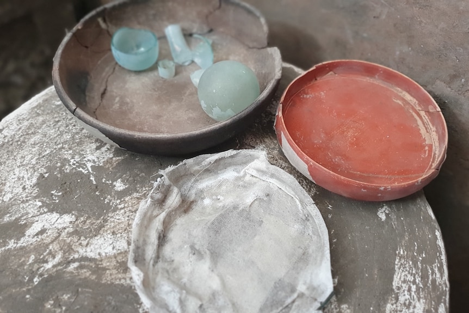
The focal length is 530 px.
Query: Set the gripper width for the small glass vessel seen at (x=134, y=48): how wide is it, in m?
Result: 0.067
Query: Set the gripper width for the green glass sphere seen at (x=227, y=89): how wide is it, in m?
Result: 0.072
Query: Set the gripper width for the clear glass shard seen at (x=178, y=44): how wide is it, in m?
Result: 0.025
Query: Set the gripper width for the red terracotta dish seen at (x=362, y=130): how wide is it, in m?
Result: 0.204
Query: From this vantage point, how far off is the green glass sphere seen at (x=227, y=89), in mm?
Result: 607
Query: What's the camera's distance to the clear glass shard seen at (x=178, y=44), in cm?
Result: 74.5
